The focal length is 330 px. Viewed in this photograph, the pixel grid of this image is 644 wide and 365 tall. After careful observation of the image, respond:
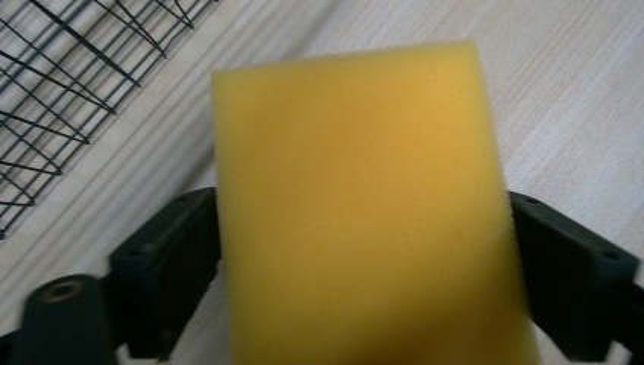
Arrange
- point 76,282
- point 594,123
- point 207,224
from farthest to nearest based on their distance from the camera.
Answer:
1. point 594,123
2. point 207,224
3. point 76,282

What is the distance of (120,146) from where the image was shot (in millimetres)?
113

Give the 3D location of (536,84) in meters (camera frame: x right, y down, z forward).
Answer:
(0.074, -0.034, 0.113)

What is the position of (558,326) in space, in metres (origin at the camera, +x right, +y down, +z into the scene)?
(0.050, 0.030, 0.069)

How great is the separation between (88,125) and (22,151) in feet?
0.08

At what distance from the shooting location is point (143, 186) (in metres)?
0.11

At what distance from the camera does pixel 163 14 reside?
11.8 cm

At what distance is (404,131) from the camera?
8.3 cm

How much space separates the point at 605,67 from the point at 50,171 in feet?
0.64

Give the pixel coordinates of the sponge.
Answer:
[365,212]

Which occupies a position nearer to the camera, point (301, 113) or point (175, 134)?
point (301, 113)

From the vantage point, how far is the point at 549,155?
0.11m

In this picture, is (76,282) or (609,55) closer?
(76,282)

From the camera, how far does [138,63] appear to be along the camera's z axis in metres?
0.12

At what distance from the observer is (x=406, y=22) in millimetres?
116

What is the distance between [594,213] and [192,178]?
5.27 inches

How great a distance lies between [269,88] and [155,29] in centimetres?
6.4

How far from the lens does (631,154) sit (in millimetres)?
109
